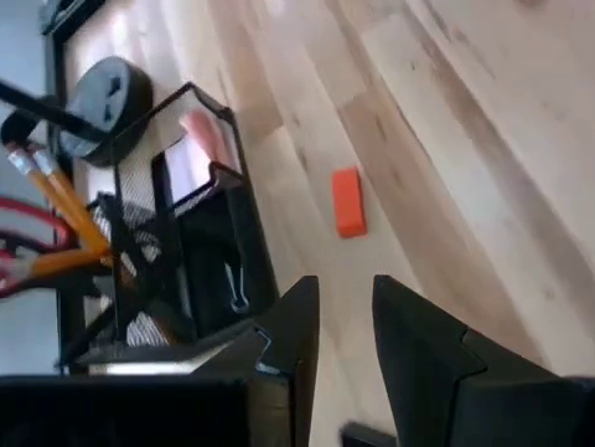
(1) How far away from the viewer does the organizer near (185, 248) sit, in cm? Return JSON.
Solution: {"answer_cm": 32.0}
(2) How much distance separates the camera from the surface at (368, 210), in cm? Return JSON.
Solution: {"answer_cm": 26.3}
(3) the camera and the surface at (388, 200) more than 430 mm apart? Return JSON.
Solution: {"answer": false}
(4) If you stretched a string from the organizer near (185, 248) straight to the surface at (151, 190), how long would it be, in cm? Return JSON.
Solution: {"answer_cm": 10.6}
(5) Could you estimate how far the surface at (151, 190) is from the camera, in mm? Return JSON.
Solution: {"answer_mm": 396}
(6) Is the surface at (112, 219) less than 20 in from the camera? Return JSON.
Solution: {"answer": true}
